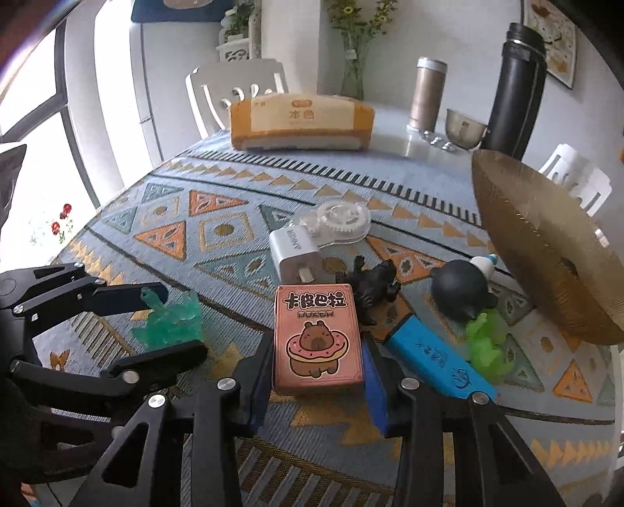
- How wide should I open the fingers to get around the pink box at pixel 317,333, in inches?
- 1.5 inches or so.
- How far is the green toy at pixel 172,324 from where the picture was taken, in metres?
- 0.119 metres or so.
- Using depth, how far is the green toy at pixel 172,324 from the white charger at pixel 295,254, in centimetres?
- ~8.3 centimetres
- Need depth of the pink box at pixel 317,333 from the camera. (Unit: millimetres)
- I'd say 108 millimetres.
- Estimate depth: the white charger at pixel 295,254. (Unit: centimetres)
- Roughly 13.7 centimetres from the viewpoint.
